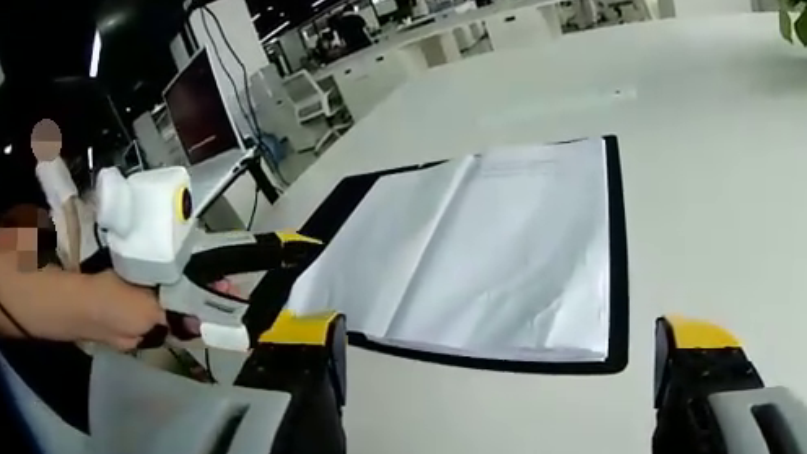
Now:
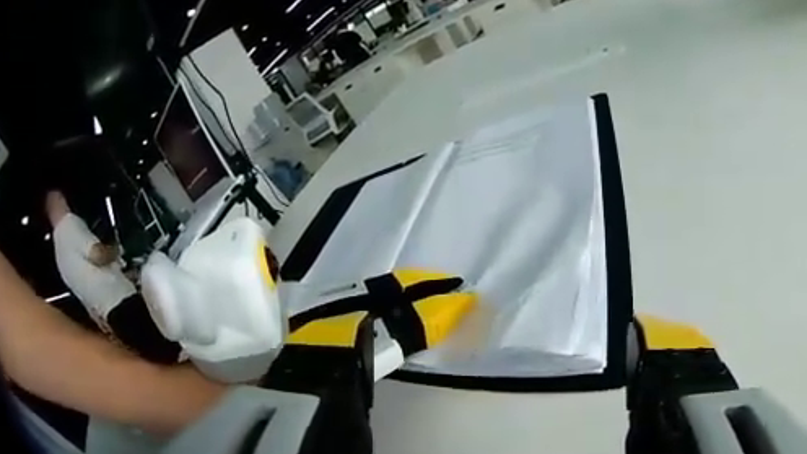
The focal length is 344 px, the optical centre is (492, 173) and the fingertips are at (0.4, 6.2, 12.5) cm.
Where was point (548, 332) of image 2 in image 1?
[558, 328]
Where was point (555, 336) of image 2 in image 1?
[565, 330]
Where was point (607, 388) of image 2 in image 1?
[608, 372]
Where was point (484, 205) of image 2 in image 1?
[502, 219]
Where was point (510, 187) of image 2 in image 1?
[526, 208]
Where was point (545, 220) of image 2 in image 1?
[558, 239]
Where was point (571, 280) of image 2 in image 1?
[580, 290]
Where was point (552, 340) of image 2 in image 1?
[562, 334]
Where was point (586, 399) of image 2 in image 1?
[589, 381]
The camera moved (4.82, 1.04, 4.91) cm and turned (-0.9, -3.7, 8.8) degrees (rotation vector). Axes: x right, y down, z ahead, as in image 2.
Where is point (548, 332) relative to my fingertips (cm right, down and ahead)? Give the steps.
In image 1: (558, 328)
Lens distortion: too large to triangulate
Depth ≈ 17.1 cm
Right of the camera ≈ 3.0 cm
Down from the camera ≈ 8.7 cm
Offset = (right, down, depth) - fingertips = (3.0, 8.7, 17.1) - (0.4, 6.2, 12.5) = (2.6, 2.5, 4.6) cm
If I closed now, would that point be between the fingertips? no
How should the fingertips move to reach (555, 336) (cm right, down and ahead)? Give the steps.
In image 1: (565, 330)
Lens distortion: too large to triangulate
Depth ≈ 16.8 cm
Right of the camera ≈ 3.4 cm
Down from the camera ≈ 8.7 cm
Offset = (right, down, depth) - fingertips = (3.4, 8.7, 16.8) - (0.4, 6.2, 12.5) = (3.0, 2.5, 4.3) cm
If I closed now, would that point be between the fingertips? no
